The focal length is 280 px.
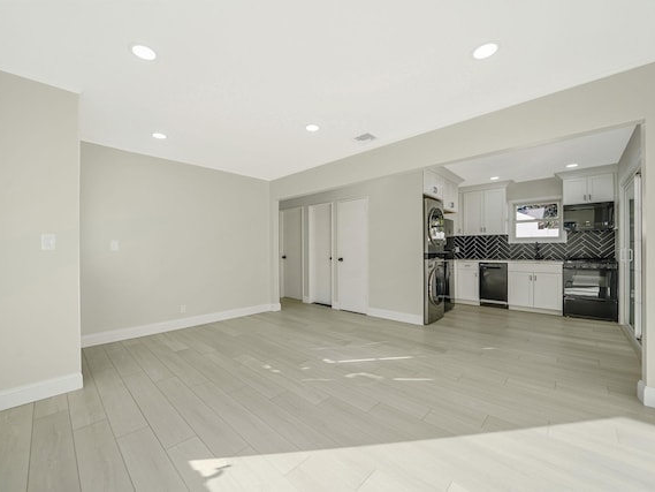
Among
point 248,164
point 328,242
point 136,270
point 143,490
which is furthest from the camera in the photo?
point 328,242

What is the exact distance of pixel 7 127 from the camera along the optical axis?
1920mm

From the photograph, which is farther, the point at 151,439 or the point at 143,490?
the point at 151,439

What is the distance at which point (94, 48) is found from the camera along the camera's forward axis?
68.2 inches

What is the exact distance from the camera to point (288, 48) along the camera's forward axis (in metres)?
1.80

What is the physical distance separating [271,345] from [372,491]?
2.17 m

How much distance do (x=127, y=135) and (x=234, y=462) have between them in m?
3.33

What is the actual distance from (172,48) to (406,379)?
3.00 m

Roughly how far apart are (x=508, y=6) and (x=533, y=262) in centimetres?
464

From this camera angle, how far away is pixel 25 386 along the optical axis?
6.41ft

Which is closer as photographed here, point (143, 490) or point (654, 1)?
point (143, 490)

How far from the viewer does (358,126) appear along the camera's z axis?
116 inches

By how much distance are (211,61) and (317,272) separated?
4.46 meters

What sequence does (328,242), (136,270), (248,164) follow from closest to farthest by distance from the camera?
(136,270), (248,164), (328,242)

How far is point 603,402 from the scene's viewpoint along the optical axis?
2103mm

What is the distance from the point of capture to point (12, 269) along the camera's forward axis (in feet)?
6.28

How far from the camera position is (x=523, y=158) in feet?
13.6

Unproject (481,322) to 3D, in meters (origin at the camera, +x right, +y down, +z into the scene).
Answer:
(2.33, 1.16, 4.40)

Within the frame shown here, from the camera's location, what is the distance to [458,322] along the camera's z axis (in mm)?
4392

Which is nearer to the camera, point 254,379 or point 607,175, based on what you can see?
point 254,379

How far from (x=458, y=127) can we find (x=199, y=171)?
349 cm

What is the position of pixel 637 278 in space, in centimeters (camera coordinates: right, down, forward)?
(361, 38, 346)

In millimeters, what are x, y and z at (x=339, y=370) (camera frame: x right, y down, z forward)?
(99, 1151, 2612)
